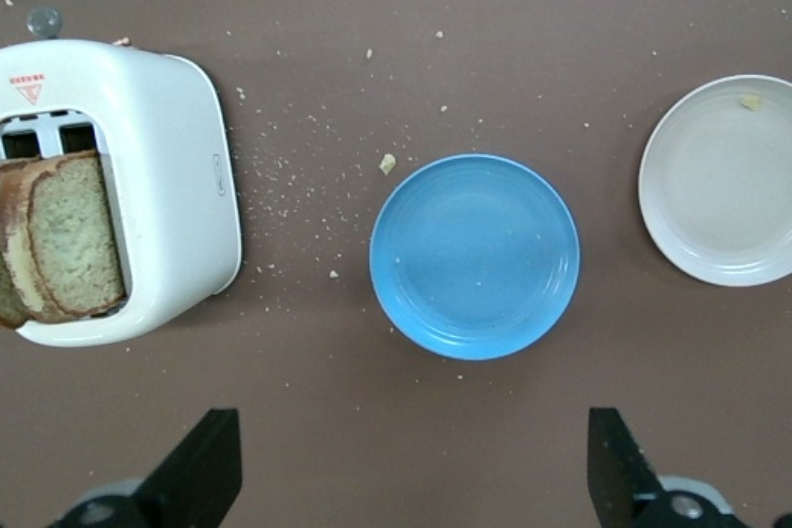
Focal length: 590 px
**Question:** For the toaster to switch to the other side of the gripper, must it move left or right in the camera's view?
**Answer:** right

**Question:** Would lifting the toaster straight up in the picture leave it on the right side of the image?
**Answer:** no

